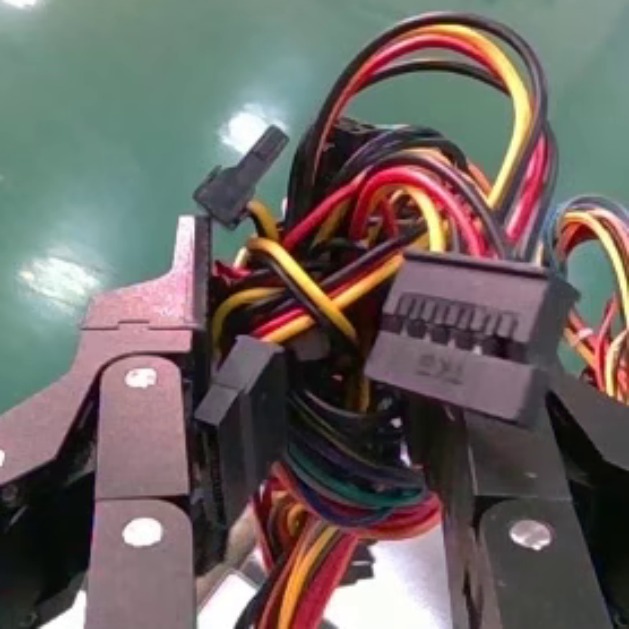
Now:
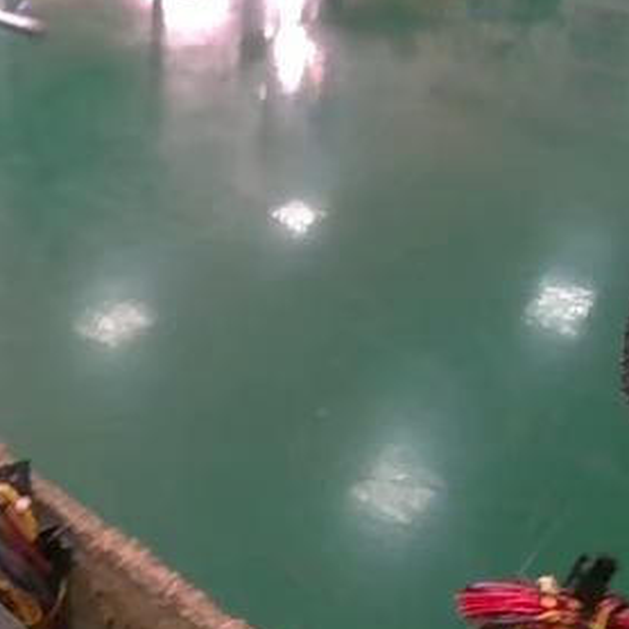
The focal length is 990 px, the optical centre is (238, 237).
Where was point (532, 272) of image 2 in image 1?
[237, 90]
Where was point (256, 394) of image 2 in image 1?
out of view
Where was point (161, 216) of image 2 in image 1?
out of view
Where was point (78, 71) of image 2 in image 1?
out of view
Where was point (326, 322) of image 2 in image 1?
[21, 91]
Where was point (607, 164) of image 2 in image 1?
out of view
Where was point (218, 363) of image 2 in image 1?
out of view
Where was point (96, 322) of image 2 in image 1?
out of view
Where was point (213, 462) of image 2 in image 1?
out of view
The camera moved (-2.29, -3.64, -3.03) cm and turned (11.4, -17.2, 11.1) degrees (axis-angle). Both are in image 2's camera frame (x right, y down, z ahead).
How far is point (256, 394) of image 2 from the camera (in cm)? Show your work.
In image 1: out of view, so can't triangulate
Estimated depth ~ 185.7 cm
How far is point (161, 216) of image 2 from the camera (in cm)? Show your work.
In image 1: out of view, so can't triangulate
Estimated depth ~ 239.9 cm
